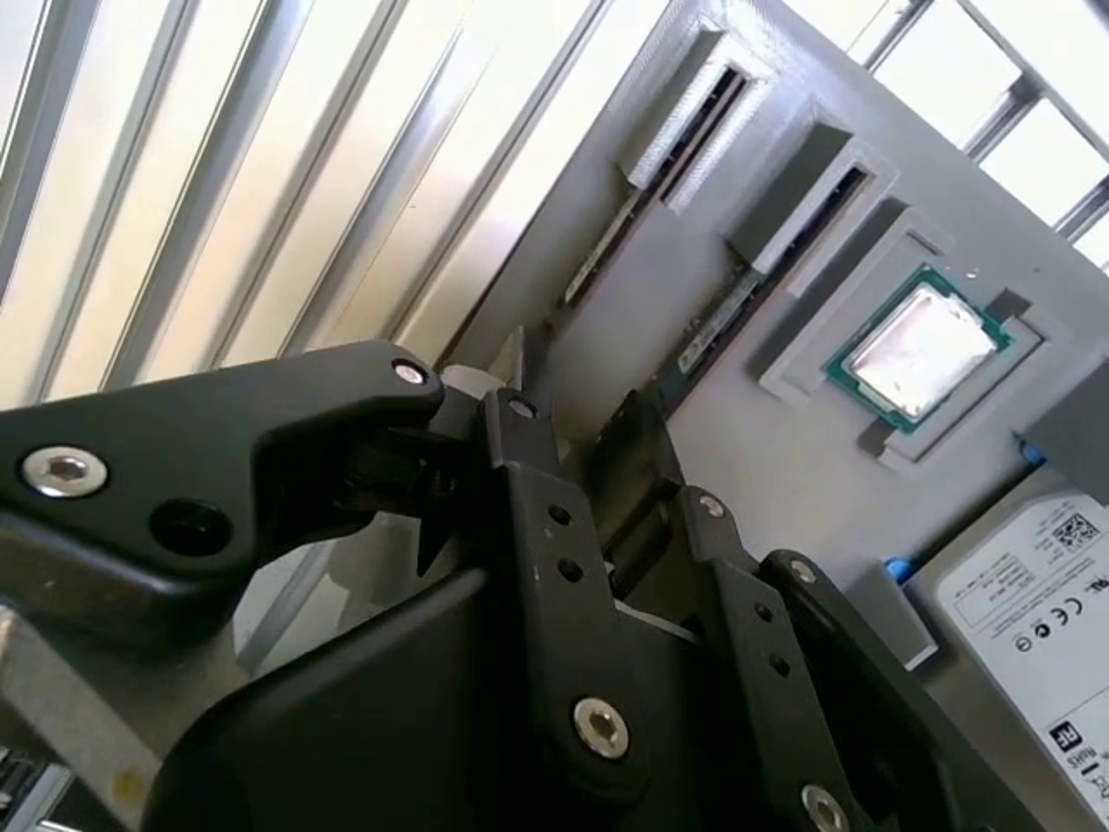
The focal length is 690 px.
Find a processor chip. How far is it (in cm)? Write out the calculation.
Pixel: (926, 338)
Endpoints: (865, 402), (968, 303)
Apparent size = √((968 - 865)² + (402 - 303)²) = 143 px
Actual size ≈ 3.6 cm
Distance = focal length · actual size / apparent size = 690 · 3.6 / 143 = 17.4 cm
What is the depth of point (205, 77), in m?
0.166
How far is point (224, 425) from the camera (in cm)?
7.7
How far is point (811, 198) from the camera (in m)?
0.154
